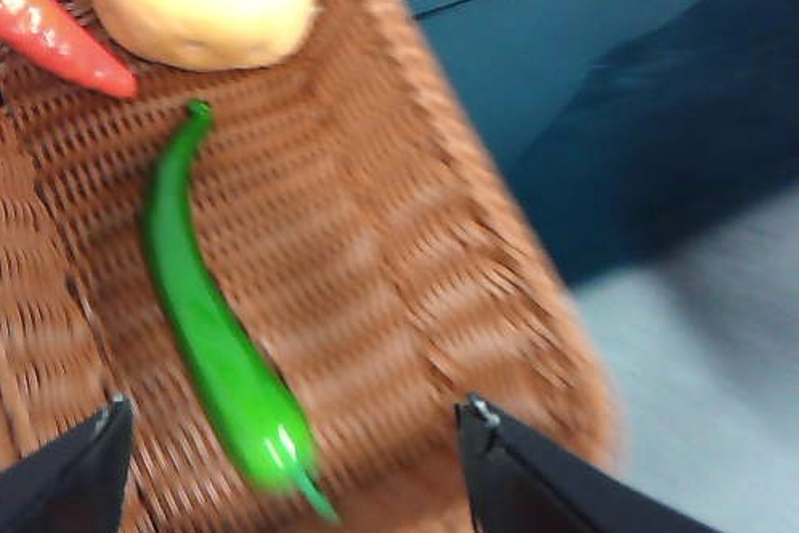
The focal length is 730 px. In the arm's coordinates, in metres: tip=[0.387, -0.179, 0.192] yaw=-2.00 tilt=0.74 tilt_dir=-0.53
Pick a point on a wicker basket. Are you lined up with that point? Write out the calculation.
Wicker basket: at (446, 305)
Going straight down, the gripper lands at: (263, 490)
Error right in the image ≈ 0.074 m
Error up in the image ≈ 0.072 m
Image right, in the arm's axes = (cos(yaw), sin(yaw)) = (cos(-2.00), sin(-2.00)) = (-0.416, -0.909)
Image up, in the arm's axes = (-sin(yaw), cos(yaw)) = (0.909, -0.416)
Move = error right × image right + error up × image up = 0.074 × (-0.416, -0.909) + 0.072 × (0.909, -0.416) = (0.035, -0.097) m
Goal = tip + move = (0.387, -0.179) + (0.035, -0.097) = (0.422, -0.276) m
Distance to move = √(0.035² + (-0.097)²) = 0.103 m
Lined up (within 0.02 m)? 0.103 ≥ 0.02, so no
